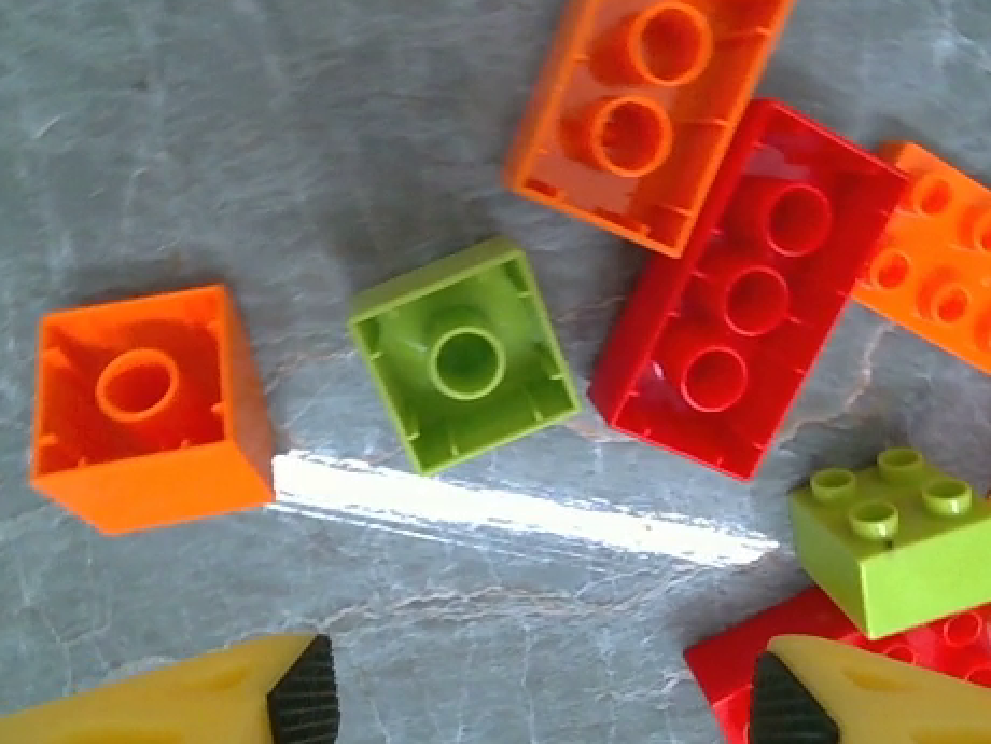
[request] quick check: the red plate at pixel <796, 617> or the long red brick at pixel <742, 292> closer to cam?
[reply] The long red brick
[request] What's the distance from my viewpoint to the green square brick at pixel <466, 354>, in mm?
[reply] 152 mm
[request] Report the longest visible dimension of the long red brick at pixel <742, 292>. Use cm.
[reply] 6.3 cm
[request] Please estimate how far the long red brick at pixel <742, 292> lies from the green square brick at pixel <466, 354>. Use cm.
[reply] 5.2 cm
